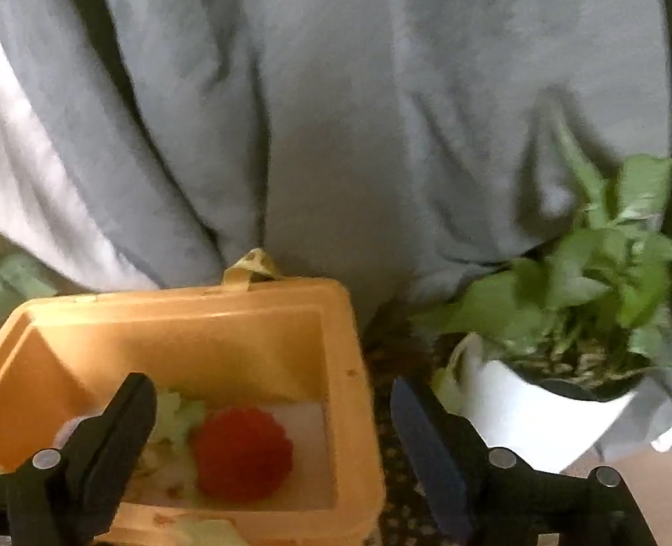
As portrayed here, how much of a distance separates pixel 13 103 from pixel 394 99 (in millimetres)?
364

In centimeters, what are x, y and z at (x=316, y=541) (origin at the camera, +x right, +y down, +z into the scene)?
(-0.4, 12.0, 15.2)

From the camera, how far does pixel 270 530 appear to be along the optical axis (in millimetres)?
151

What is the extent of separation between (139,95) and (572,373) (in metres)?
0.359

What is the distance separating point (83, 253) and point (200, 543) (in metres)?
0.339

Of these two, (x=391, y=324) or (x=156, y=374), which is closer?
(x=156, y=374)

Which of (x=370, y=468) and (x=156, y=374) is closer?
(x=370, y=468)

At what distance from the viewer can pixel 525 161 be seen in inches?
11.12

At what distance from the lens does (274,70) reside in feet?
0.683

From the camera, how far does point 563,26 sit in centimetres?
18.5

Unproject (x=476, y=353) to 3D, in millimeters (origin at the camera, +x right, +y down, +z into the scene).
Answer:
(89, 50, 238)

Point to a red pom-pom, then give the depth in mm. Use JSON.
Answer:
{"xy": [243, 452], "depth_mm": 273}

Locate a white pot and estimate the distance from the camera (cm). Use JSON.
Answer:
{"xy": [561, 343], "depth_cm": 25.2}

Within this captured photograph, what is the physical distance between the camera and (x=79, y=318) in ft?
0.947

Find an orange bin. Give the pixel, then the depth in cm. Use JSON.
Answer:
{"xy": [170, 327], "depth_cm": 30.0}

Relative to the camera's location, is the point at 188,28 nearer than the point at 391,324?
Yes

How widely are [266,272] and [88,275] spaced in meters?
0.219

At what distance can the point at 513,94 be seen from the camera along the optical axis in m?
0.237

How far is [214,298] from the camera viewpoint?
29.8 centimetres

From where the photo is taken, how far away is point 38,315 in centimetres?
28.4
